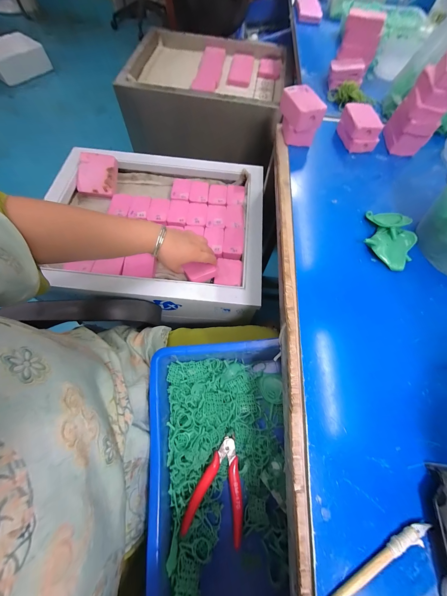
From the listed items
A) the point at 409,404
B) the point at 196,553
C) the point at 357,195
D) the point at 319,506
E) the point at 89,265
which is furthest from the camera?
the point at 89,265

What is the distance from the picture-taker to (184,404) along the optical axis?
12.63 inches

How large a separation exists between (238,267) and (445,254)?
323 mm

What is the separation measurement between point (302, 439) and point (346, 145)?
46.0 centimetres

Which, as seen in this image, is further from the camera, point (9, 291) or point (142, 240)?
point (142, 240)

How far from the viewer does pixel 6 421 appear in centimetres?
14.8

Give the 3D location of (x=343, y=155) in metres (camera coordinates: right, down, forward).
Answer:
(0.210, -0.247, 0.377)

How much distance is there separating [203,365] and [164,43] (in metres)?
1.099

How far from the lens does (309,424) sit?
0.203 meters

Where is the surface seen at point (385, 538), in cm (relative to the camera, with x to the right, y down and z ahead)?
(12.8, 19.1, 17.2)

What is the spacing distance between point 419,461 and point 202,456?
0.796ft

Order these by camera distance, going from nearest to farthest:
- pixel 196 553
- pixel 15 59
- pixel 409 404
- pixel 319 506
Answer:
1. pixel 319 506
2. pixel 409 404
3. pixel 196 553
4. pixel 15 59

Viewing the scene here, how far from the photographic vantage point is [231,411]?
0.319 meters

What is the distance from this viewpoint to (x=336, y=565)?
16.5 cm

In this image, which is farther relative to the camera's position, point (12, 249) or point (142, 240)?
point (142, 240)

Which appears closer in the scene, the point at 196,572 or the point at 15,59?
the point at 196,572

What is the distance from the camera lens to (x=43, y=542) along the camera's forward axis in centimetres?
14.7

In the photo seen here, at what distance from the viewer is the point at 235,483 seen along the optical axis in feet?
0.953

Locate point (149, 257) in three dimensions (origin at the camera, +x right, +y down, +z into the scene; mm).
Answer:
(-158, -86, 462)

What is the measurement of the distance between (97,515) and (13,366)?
0.474ft

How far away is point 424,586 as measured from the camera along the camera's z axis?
0.163m

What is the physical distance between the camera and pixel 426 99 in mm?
311

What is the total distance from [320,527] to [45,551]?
0.200 m
